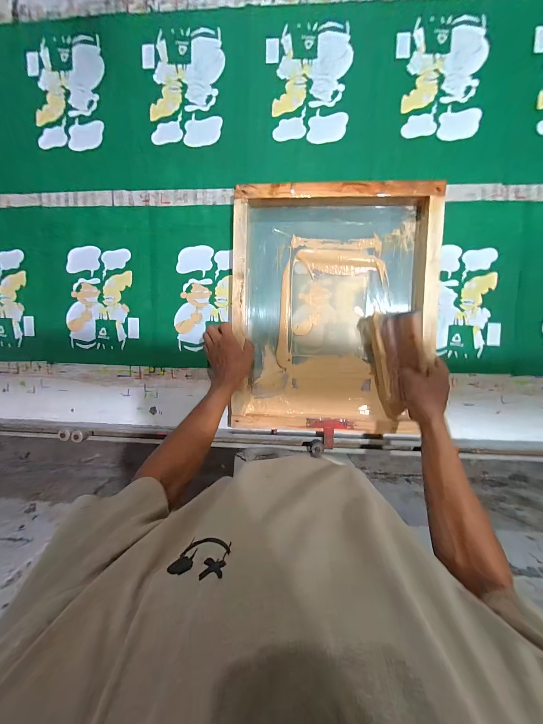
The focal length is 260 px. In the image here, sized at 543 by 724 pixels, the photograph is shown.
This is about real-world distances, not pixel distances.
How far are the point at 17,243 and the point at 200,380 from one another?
0.586 meters

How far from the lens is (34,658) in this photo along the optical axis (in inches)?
5.39

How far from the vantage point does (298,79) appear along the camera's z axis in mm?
590

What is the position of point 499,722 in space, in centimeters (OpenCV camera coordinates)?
(12.2, 19.3, 13.9)

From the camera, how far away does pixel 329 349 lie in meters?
0.631

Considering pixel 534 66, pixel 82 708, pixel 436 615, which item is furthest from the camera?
pixel 534 66

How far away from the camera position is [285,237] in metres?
0.616

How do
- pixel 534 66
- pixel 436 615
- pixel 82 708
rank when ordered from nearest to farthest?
pixel 82 708
pixel 436 615
pixel 534 66

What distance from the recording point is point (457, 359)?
61.3 centimetres

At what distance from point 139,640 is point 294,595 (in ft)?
0.331

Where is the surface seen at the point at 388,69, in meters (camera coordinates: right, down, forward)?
(0.259, -0.650, 0.579)

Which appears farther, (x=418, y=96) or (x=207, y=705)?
(x=418, y=96)

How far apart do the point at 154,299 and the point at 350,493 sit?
1.959 ft

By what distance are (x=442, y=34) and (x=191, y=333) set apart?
85.9cm

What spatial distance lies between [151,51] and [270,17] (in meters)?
0.279

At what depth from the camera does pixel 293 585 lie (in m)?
0.198

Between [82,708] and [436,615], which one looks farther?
[436,615]

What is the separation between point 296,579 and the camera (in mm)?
203

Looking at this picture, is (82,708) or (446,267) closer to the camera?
(82,708)

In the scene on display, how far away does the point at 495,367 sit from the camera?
61.9 cm

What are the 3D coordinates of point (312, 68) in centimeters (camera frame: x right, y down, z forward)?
(9.3, -66.2, 58.7)

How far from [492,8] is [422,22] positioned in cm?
14.4

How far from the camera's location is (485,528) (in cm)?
35.9
